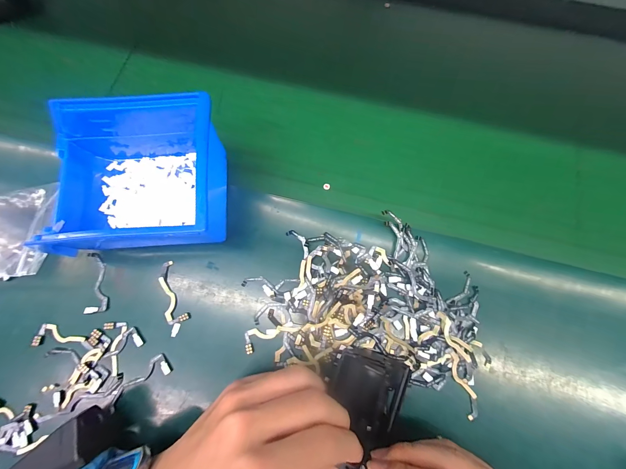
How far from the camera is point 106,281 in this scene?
0.25 metres

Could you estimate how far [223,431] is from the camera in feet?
0.50

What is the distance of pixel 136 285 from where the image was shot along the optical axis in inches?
9.64

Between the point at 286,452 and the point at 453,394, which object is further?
the point at 453,394

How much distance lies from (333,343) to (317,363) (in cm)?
2.0

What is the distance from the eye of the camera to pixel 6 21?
1.113ft

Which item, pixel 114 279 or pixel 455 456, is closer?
pixel 455 456

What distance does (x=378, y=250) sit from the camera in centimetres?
24.6

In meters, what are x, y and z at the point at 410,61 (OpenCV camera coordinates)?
(0.173, -0.308, 0.492)

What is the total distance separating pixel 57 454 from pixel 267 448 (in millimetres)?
148

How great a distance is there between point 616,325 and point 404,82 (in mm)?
467

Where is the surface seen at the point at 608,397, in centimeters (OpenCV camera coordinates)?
(23.4, 12.9, 21.9)

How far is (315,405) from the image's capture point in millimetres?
170

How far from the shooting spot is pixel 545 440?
0.21 m

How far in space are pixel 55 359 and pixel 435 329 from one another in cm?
31.1

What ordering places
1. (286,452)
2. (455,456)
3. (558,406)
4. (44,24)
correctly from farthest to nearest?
(44,24), (558,406), (455,456), (286,452)

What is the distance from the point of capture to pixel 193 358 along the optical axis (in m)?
0.23

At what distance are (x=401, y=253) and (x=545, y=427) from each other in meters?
0.17

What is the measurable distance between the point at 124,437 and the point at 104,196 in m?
0.20

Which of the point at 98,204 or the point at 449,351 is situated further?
the point at 98,204

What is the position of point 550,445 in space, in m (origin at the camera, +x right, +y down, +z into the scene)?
(0.183, 0.162, 0.213)

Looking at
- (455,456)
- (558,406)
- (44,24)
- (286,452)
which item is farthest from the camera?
(44,24)

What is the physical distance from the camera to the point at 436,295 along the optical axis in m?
0.23
